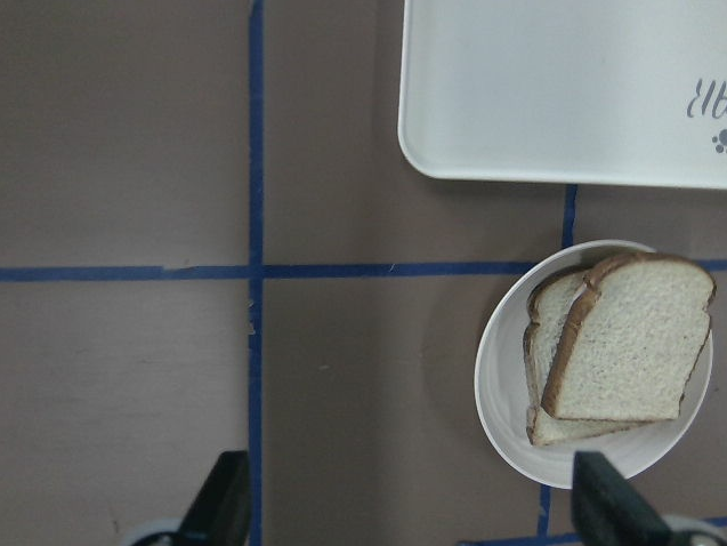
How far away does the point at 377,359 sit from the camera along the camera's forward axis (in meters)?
0.395

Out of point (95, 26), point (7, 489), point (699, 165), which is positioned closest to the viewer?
point (95, 26)

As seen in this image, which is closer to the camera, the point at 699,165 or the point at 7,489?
the point at 7,489

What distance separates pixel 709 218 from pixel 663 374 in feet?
0.489

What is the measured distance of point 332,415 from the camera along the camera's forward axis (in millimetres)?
398

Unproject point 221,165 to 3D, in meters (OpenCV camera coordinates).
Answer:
(-0.096, -0.073, 0.361)

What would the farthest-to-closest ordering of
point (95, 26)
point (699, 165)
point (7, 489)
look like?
point (699, 165)
point (7, 489)
point (95, 26)

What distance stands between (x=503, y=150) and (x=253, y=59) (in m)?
0.183

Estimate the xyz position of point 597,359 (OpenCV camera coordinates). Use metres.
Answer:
(0.156, 0.057, 0.352)

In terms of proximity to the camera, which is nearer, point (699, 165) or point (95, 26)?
point (95, 26)

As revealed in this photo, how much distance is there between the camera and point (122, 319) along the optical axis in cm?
37.1

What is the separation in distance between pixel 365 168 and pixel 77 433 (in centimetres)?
27.9

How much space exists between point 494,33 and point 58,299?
350 millimetres

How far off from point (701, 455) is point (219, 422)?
1.317 ft

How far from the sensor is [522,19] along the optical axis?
1.204ft

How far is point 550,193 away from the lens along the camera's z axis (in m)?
0.396

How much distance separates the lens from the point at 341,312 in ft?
1.262

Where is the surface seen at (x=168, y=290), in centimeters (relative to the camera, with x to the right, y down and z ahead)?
(-13.7, 1.2, 37.2)

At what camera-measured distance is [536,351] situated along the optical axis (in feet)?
1.221

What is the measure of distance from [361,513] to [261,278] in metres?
0.202

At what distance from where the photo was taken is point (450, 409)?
41.2cm

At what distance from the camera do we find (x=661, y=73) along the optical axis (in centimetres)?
38.5
